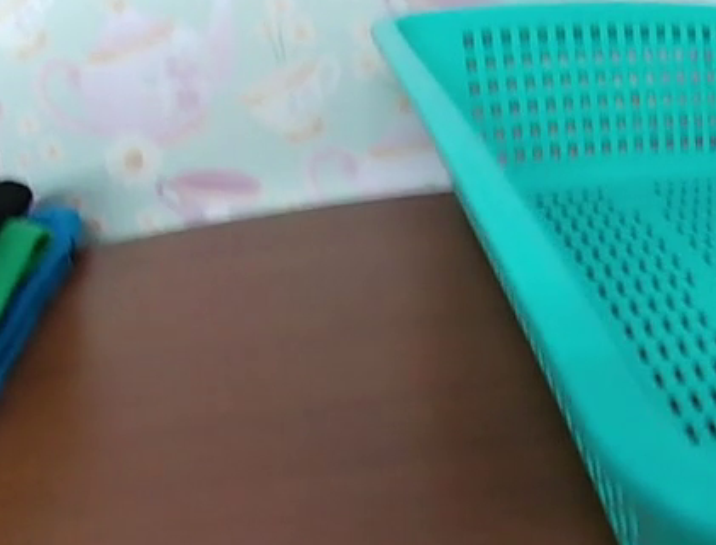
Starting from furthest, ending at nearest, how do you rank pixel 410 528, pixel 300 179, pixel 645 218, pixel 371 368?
pixel 300 179, pixel 645 218, pixel 371 368, pixel 410 528

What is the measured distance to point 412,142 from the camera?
441 mm

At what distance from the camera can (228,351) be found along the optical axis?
0.304 m

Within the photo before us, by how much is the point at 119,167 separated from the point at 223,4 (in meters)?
0.128

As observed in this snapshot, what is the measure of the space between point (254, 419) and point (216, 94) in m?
0.237

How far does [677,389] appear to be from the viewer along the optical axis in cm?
24.8

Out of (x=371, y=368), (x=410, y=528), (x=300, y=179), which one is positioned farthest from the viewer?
(x=300, y=179)

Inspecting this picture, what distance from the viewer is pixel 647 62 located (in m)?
0.364

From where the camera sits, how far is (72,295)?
14.58 inches

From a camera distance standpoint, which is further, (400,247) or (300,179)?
(300,179)

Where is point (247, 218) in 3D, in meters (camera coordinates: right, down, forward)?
(-0.063, -0.032, 0.409)

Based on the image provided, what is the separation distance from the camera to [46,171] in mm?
452

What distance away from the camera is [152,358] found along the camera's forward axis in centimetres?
31.0

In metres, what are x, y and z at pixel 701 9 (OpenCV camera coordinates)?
(0.189, -0.161, 0.354)

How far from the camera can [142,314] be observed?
13.45 inches

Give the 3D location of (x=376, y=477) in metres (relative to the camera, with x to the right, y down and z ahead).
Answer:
(0.006, 0.068, 0.234)

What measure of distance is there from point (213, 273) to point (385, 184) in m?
0.140

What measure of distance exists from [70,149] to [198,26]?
4.70 inches

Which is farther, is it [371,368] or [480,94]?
[480,94]

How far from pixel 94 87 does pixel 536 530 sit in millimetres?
372

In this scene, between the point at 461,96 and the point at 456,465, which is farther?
the point at 461,96

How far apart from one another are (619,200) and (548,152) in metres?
0.048

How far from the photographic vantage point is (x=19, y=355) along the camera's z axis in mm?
331
